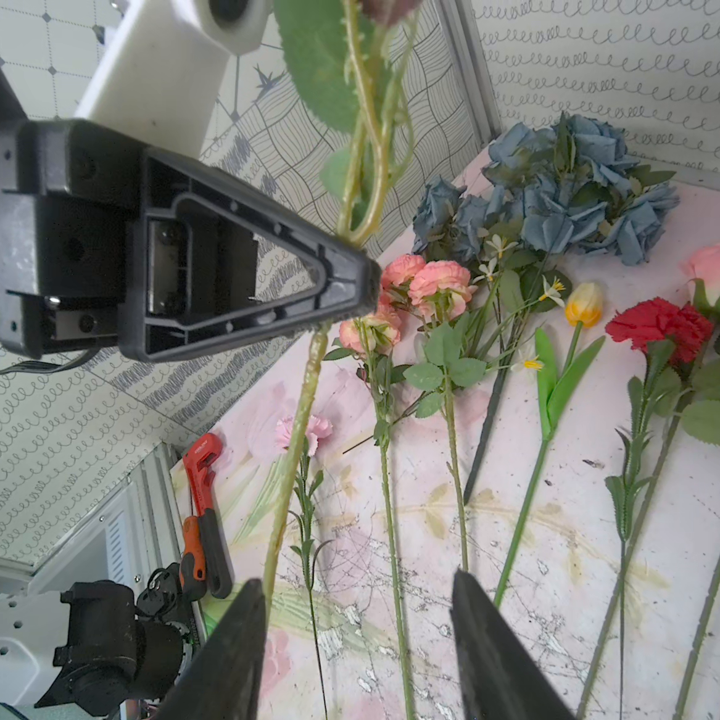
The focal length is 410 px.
Say whether the pink flower at (438, 291) is less than 0.25 m from the pincer tips. Write 1 for yes and 0 for no. -> 0
If the gripper moves 0.17 m in the direction it points, is it still short of the red carnation, or not? Write 1 for yes and 0 for no. -> 1
Distance the end effector must still advance to draw even with the yellow tulip at (587, 302)? -> 0.324 m
How far do I shift left or right to line up with the yellow tulip at (587, 302)? -> 0.224 m right
Does the red carnation appear on the right-hand side relative to the gripper? Write 1 for yes and 0 for no. -> 1
